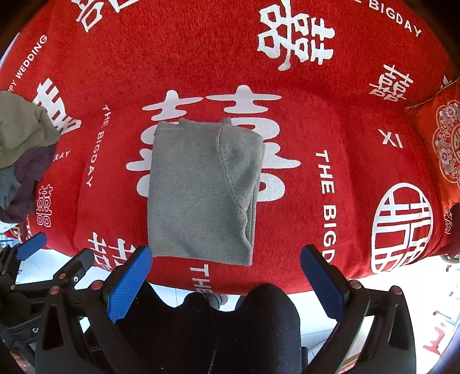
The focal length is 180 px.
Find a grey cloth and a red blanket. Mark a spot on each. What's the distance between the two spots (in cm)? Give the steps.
Grey cloth: pixel (203, 190), depth ≈ 30.3 cm
Red blanket: pixel (321, 78), depth ≈ 32.2 cm
Gap in the image plane ≈ 39.9 cm
Depth gap = 32.2 - 30.3 = 1.9 cm
Total distance = √(gap in the image plane² + depth gap²) = √(39.9² + 1.9²) = 39.9 cm
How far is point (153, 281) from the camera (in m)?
0.374
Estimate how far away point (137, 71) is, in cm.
32.5
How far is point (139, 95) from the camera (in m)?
0.405
